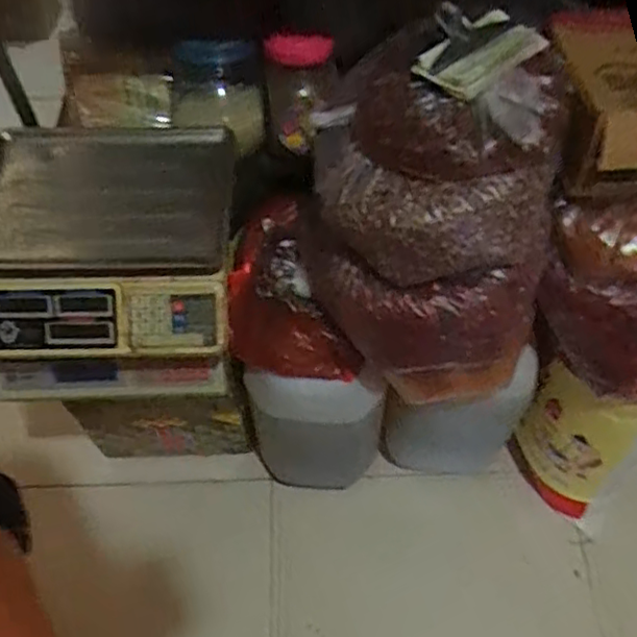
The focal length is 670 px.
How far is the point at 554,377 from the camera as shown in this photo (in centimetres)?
111.0

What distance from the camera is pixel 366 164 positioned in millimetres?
841

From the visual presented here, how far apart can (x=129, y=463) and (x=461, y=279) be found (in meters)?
0.84

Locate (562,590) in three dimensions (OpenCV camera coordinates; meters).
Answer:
(0.476, 0.531, 1.310)

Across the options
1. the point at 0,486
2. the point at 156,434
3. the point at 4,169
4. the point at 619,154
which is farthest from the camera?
the point at 156,434

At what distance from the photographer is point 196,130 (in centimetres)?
99.9

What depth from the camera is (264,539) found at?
136.7cm

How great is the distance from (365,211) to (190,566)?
2.938 feet

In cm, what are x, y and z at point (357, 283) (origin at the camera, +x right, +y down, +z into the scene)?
(5.1, -4.7, 88.3)

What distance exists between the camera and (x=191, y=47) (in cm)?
106.8

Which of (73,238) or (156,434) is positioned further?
(156,434)

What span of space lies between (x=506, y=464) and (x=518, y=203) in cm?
72.9

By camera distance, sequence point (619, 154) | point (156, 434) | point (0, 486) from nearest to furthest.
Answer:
1. point (0, 486)
2. point (619, 154)
3. point (156, 434)

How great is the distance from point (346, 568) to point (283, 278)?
2.247 feet

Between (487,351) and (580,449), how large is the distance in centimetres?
38.4

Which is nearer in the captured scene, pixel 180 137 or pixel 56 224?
pixel 56 224

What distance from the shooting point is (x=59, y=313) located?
0.84m

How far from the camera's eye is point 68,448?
1.31 metres

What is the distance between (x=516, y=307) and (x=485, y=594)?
745mm

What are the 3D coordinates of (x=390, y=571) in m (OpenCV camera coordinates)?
(0.146, 0.515, 1.366)

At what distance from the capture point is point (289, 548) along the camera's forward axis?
1370mm

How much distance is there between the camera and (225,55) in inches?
45.48

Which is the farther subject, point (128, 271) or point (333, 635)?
point (333, 635)
